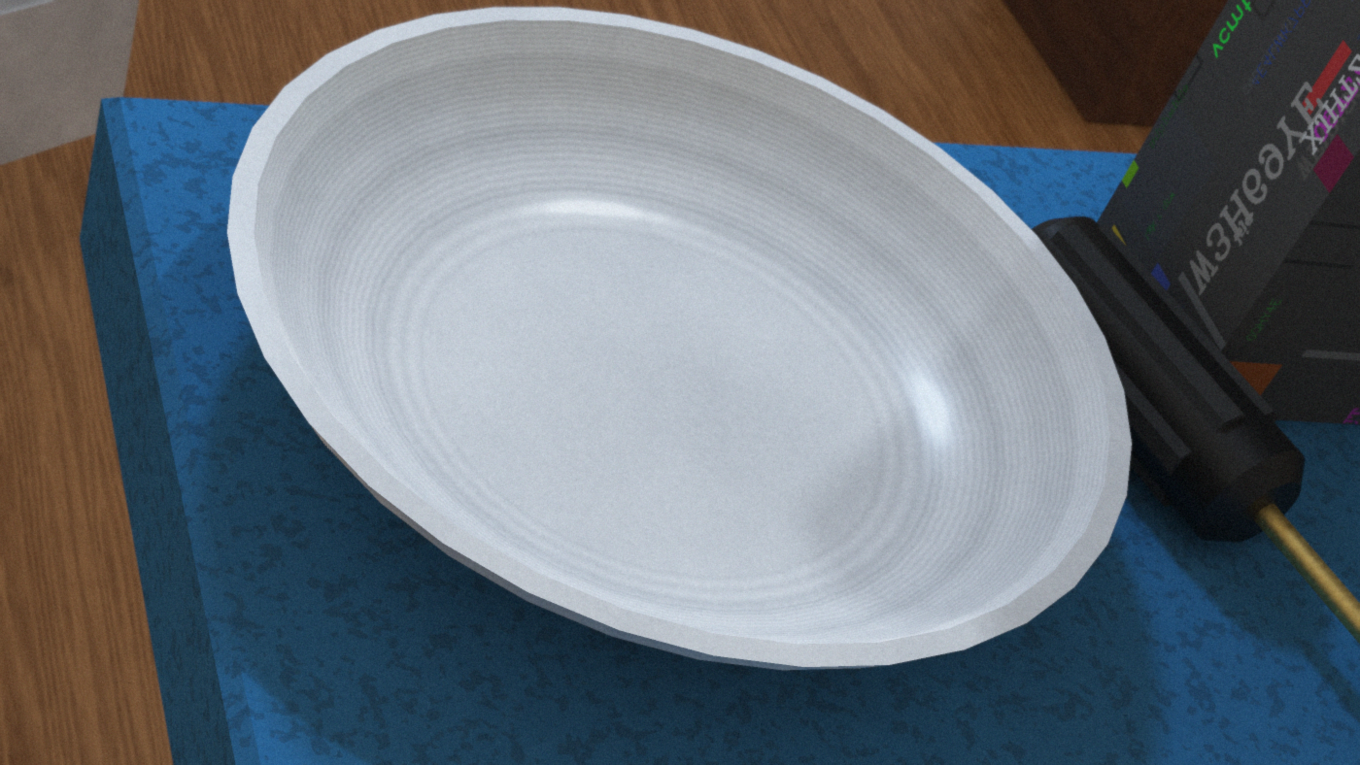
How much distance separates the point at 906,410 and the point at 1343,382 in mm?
76

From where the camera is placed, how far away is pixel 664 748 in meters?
0.224

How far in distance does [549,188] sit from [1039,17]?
1554 mm

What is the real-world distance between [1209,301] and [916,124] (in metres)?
1.352

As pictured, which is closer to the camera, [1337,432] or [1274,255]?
[1274,255]

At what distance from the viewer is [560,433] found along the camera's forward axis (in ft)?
0.815

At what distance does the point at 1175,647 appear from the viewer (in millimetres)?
262

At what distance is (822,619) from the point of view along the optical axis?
0.233 meters

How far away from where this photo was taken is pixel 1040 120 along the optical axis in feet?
5.551

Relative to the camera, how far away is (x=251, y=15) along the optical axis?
1.445 m

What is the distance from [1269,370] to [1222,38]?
1.94 inches

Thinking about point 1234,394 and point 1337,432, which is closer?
point 1234,394

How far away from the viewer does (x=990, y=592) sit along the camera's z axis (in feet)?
0.766

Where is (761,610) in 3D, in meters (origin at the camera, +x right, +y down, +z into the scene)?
(0.010, 0.027, 0.235)

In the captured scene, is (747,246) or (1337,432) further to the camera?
(1337,432)

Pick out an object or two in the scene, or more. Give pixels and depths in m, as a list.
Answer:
- bowl (678, 339): 0.269 m

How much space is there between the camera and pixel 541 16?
0.920ft

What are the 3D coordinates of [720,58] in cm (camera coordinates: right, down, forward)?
(0.6, -4.7, 28.9)
